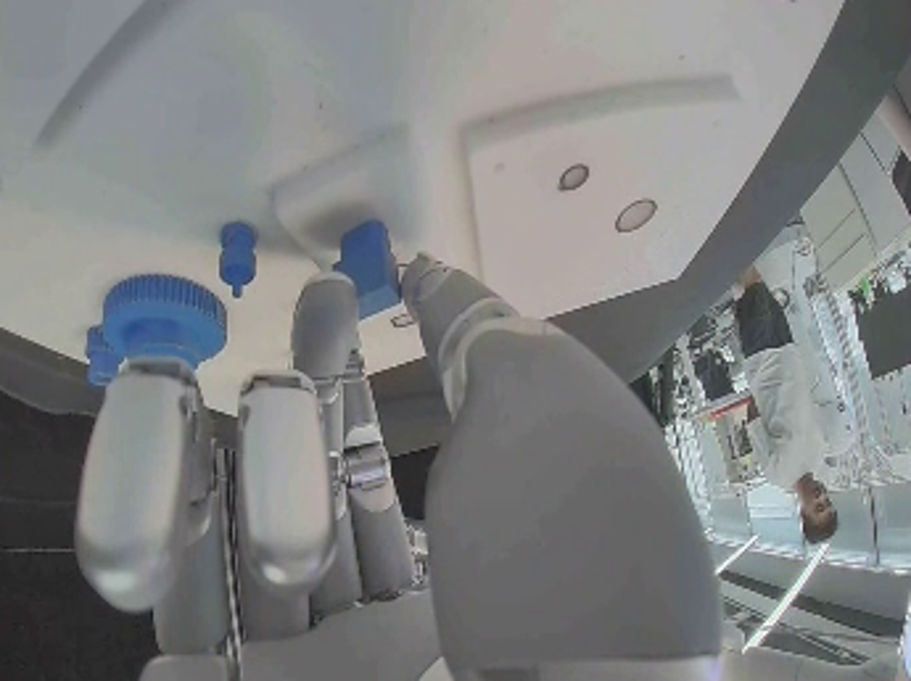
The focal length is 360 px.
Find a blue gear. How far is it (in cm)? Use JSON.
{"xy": [151, 315], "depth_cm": 12.7}
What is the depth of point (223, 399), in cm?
26.5
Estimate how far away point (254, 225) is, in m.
0.121
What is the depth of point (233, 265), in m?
0.115
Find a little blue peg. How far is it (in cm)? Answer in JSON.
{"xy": [236, 246], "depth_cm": 11.6}
